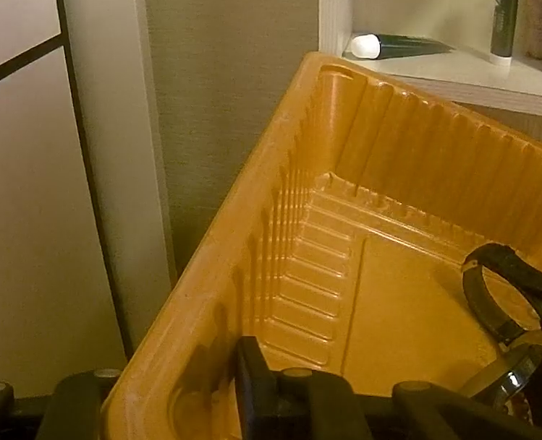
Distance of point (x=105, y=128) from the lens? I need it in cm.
45.4 cm
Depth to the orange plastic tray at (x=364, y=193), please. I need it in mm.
332 mm
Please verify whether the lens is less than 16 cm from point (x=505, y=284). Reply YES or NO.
NO
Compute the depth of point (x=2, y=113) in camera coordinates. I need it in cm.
35.0 cm
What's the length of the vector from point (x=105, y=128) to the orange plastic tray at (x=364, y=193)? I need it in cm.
24.4 cm
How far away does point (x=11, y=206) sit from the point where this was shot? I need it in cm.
37.7 cm
